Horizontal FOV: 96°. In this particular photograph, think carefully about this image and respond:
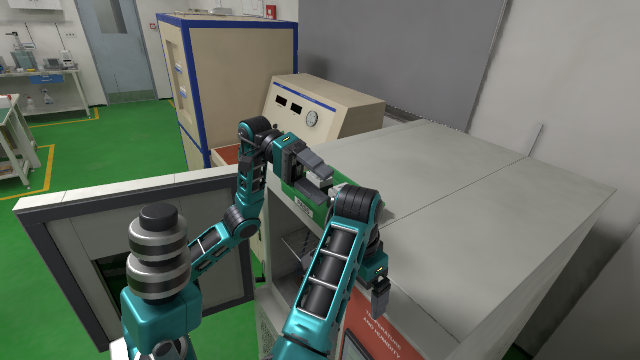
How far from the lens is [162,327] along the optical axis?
0.51 metres

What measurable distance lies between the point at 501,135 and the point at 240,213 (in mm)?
1551

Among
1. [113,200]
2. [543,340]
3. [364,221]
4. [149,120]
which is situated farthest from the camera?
[149,120]

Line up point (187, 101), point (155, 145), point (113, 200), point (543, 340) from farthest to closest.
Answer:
point (155, 145) > point (187, 101) > point (543, 340) > point (113, 200)

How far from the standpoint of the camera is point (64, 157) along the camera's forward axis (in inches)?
150.53

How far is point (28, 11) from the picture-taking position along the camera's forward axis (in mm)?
4534

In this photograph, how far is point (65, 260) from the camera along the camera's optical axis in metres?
0.87

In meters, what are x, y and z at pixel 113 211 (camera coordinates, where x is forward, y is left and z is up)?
(0.863, 0.613, -0.093)

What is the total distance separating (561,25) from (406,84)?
2.853 feet

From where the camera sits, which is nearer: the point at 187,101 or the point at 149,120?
the point at 187,101

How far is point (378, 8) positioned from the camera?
6.763 ft

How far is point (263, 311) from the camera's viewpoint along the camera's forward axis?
4.295 ft

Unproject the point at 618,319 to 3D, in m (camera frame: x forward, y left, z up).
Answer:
(1.163, -1.193, -0.558)

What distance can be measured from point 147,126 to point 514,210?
17.698 ft

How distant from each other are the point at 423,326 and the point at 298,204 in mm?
428

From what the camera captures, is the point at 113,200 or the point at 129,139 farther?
the point at 129,139

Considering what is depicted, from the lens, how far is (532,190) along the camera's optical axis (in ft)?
3.18

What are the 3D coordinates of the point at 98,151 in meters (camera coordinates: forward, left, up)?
(4.017, 3.059, 0.394)

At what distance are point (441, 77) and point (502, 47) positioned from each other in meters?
0.35

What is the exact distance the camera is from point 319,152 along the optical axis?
1.14m

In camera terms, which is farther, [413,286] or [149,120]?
[149,120]

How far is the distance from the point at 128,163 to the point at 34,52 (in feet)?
10.02

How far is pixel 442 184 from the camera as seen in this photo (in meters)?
0.97
